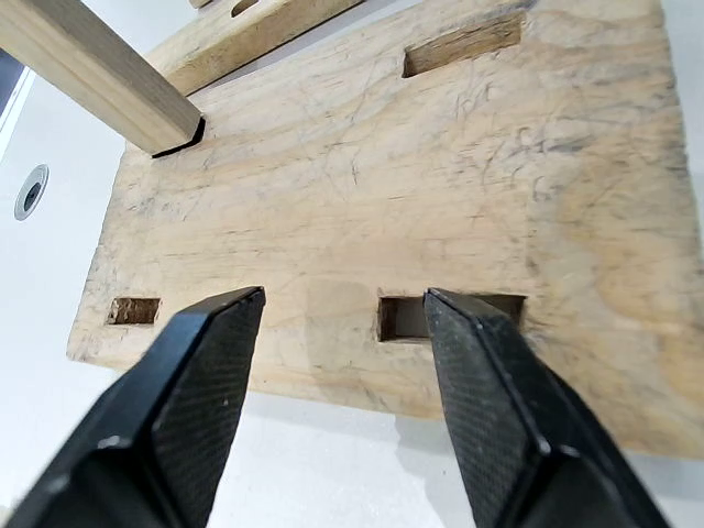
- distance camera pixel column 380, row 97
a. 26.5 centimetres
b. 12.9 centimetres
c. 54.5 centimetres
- b.
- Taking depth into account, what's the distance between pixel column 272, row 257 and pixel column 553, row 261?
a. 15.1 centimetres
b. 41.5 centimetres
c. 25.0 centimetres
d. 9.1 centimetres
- d.
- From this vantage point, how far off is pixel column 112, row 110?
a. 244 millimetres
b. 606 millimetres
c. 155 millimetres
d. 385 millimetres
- c.
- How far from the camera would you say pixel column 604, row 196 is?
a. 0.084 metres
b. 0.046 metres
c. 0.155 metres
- a.
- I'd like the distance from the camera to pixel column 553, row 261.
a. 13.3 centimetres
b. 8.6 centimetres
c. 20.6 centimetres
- b.
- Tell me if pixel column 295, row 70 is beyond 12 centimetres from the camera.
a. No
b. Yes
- b.
